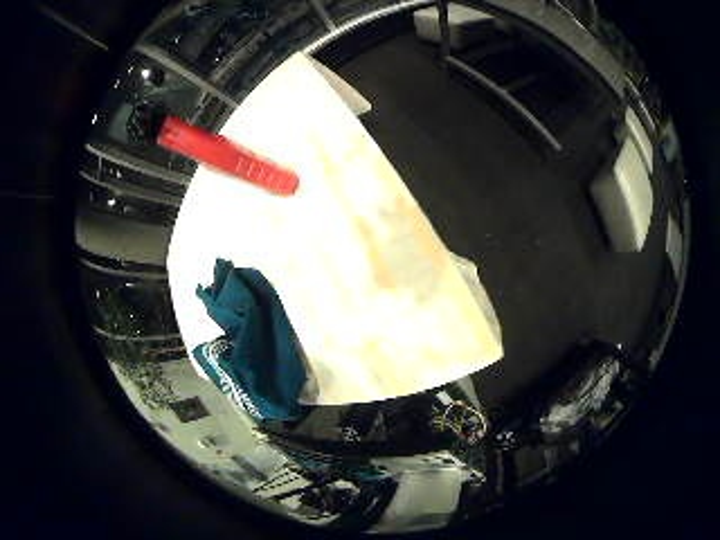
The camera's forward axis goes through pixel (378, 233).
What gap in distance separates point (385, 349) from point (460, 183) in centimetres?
80.8

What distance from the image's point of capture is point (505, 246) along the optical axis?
69.4 cm

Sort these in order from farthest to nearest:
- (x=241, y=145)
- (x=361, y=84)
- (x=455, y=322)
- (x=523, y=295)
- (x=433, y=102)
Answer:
(x=361, y=84)
(x=433, y=102)
(x=523, y=295)
(x=241, y=145)
(x=455, y=322)

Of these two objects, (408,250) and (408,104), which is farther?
(408,104)

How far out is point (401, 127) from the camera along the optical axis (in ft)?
3.030

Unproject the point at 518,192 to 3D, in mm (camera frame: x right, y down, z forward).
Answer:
(686, -169, 698)

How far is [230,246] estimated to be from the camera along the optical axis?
30.3 centimetres

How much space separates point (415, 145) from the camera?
885 millimetres

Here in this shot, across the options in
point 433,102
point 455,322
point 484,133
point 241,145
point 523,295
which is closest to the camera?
point 455,322

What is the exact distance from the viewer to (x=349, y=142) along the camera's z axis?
0.242m

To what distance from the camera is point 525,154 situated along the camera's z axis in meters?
0.700

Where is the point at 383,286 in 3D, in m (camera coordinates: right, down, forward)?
(0.002, 0.073, 0.197)

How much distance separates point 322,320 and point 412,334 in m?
0.126

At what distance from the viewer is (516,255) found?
674 mm

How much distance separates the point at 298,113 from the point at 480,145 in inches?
34.66

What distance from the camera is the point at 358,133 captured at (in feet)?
0.787

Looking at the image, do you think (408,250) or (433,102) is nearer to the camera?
(408,250)

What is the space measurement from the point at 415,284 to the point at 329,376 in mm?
205

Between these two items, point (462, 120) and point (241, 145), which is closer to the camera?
point (241, 145)

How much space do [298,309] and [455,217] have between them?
751mm

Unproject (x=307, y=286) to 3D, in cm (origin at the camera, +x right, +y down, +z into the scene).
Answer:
(-11.0, 8.9, 22.8)

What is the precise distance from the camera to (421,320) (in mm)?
179

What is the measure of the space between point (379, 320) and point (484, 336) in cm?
12.9
